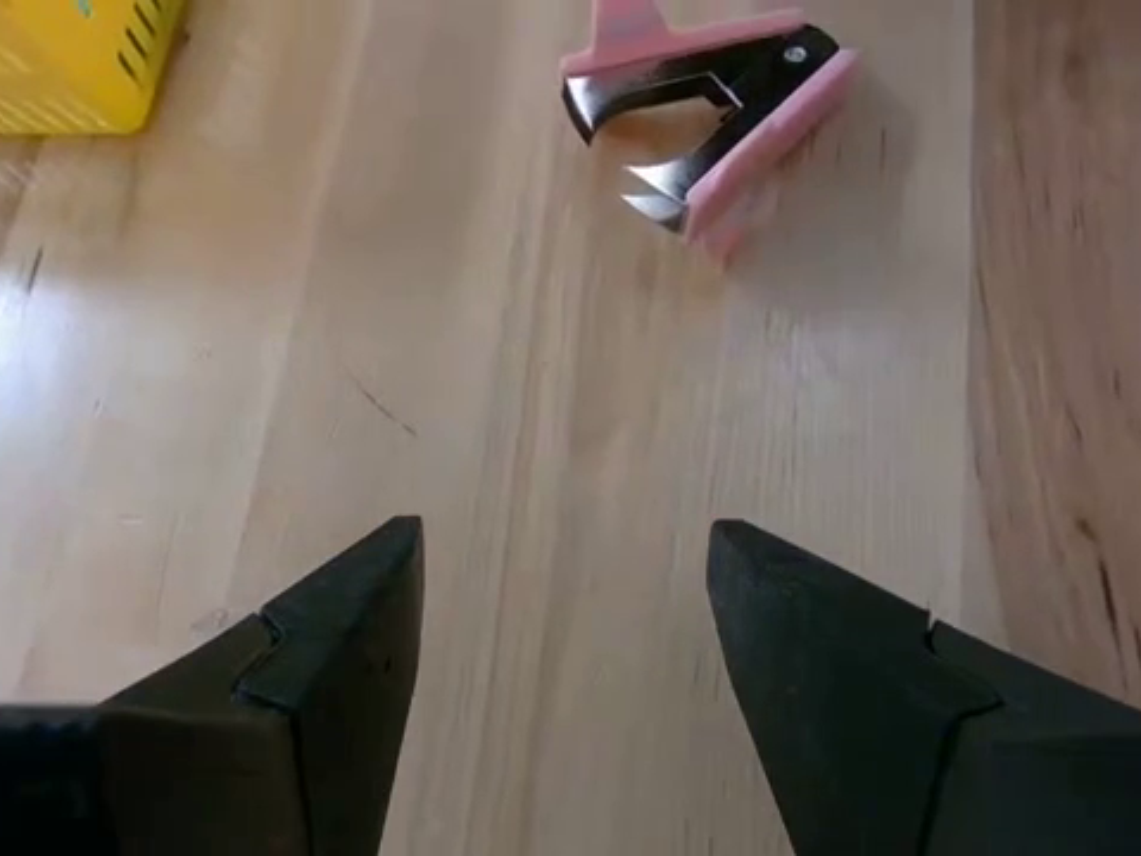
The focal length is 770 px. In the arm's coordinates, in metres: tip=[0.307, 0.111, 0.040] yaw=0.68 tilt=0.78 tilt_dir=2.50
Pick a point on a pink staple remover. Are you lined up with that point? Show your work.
Pink staple remover: pixel (764, 63)
Where the gripper would land, going straight down: (603, 612)
Error right in the image ~ 0.039 m
Error up in the image ~ 0.101 m
Image right, in the arm's axes = (cos(yaw), sin(yaw)) = (cos(0.68), sin(0.68)) = (0.778, 0.629)
Image up, in the arm's axes = (-sin(yaw), cos(yaw)) = (-0.629, 0.778)
Move = error right * image right + error up * image up = 0.039 * (0.778, 0.629) + 0.101 * (-0.629, 0.778) = (-0.033, 0.103) m
New position = tip + move = (0.307, 0.111) + (-0.033, 0.103) = (0.274, 0.214) m
Length of the move = sqrt((-0.033)**2 + 0.103**2) = 0.108 m
Lined up (within 0.02 m)? 0.108 >= 0.02, so no
